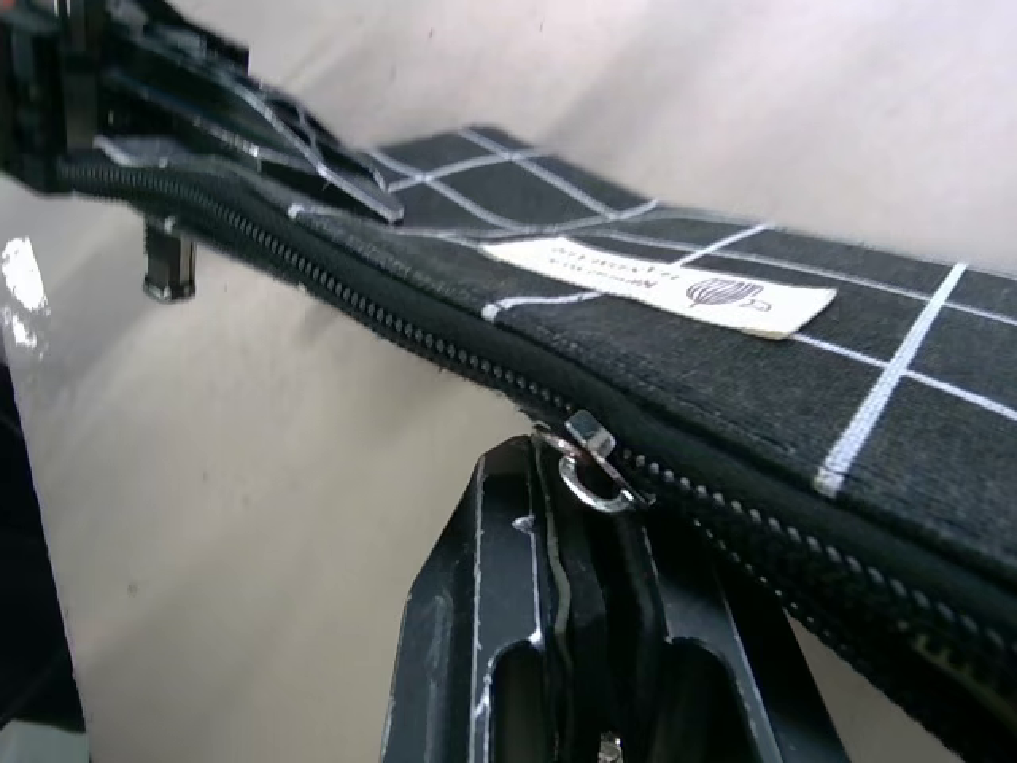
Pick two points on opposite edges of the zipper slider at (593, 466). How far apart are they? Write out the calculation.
True size ≈ 1.1 cm
Edge pixels: (565, 424), (623, 511)
Size in the image = sqrt((623 - 565)^2 + (511 - 424)^2) = 105 px
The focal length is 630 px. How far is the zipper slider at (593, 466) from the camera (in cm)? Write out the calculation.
Depth = focal length * true size / size in the image = 630 * 1.1 / 105 = 6.6 cm
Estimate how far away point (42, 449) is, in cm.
27.1
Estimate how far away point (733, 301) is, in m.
0.09
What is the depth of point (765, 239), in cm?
14.3
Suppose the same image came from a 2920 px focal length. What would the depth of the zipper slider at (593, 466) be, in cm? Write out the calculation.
Depth = focal length * true size / size in the image = 2920 * 1.1 / 105 = 30.6 cm
